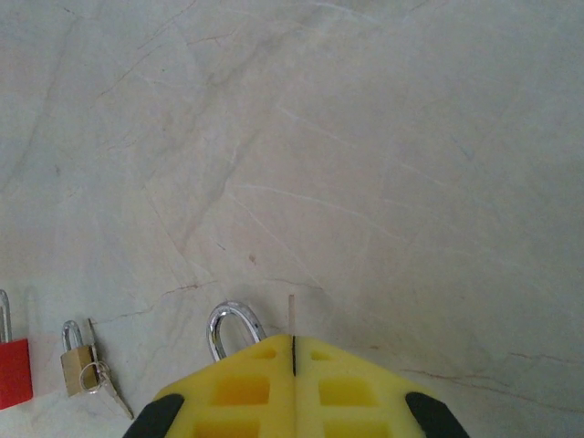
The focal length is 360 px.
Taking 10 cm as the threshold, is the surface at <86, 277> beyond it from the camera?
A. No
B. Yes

B.

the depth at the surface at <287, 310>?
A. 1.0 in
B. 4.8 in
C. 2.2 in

B.

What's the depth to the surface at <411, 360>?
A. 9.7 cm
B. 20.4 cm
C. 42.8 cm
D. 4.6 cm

A.

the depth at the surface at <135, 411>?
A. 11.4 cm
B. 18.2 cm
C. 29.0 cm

B.

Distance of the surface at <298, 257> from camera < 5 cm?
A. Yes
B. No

B.

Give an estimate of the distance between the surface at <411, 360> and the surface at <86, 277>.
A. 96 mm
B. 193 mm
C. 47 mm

B.

